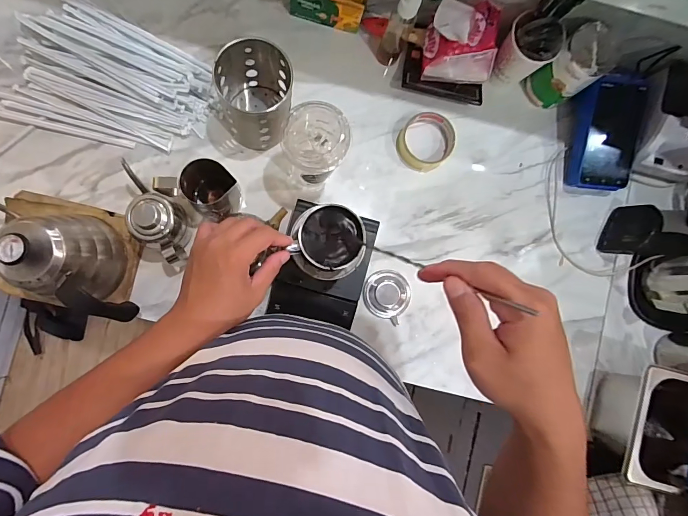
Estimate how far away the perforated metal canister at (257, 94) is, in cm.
55.1
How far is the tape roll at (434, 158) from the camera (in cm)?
60.4
